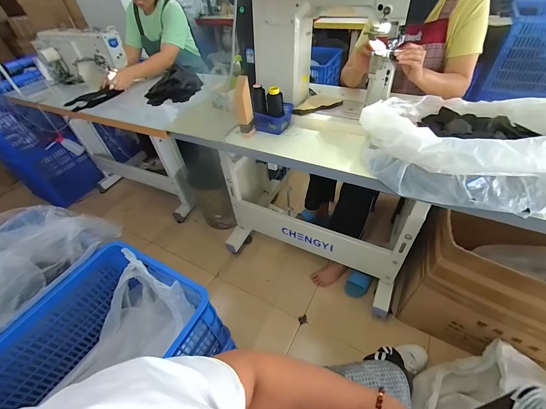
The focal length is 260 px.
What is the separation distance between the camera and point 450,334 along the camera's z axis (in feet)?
3.27

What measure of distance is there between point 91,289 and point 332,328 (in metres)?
0.96

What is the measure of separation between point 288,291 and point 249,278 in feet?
0.73

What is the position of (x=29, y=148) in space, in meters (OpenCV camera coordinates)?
(-1.467, -0.338, 1.548)

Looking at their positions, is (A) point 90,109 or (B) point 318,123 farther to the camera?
(A) point 90,109

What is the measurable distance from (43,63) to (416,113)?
1826 mm

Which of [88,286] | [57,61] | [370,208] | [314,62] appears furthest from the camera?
[314,62]

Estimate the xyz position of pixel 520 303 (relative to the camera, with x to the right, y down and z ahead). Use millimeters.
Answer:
(697, 278, 725)

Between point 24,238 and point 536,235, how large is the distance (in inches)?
71.80

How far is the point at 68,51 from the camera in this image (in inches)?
50.76

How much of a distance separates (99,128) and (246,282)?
141.5 cm

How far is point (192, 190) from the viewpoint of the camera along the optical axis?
1.64m

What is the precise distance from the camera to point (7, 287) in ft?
2.34

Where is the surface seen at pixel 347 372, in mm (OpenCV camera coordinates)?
(154, 349, 534)

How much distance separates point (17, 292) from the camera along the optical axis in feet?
2.40

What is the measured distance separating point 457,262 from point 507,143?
15.64 inches

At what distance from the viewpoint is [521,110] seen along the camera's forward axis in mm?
731

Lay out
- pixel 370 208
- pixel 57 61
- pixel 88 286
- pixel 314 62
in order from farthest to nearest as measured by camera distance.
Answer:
pixel 314 62
pixel 57 61
pixel 370 208
pixel 88 286

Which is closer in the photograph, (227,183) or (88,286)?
(88,286)

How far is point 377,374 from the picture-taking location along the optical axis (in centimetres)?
56.0

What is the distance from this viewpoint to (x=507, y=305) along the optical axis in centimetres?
75.8

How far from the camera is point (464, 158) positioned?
0.50 m

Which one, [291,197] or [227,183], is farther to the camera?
[291,197]
